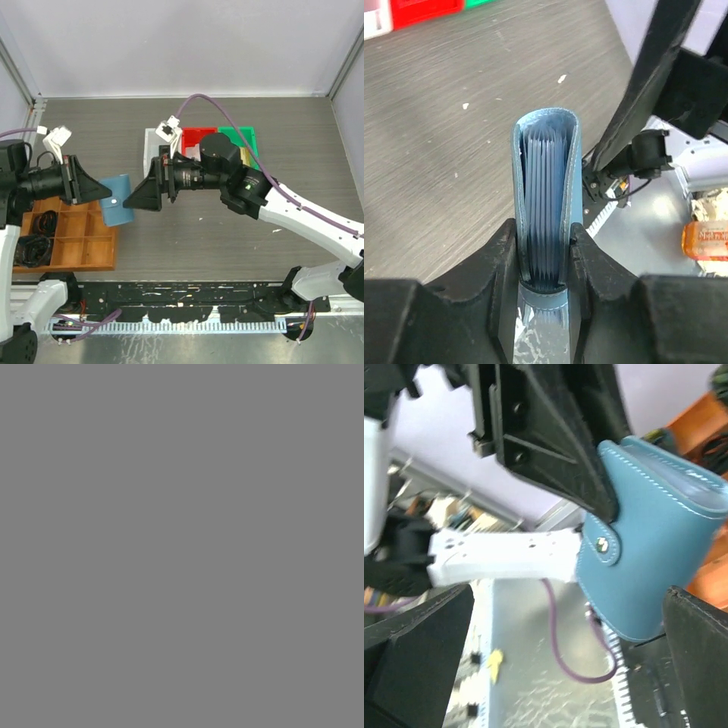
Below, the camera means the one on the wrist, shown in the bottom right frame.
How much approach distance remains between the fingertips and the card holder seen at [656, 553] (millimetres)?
Ignoring sideways offset, the card holder seen at [656, 553] is ahead of the fingertips along the approach axis by 17 millimetres.
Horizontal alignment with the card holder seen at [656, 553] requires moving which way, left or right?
To reach the card holder seen at [656, 553], the hand has to go right.
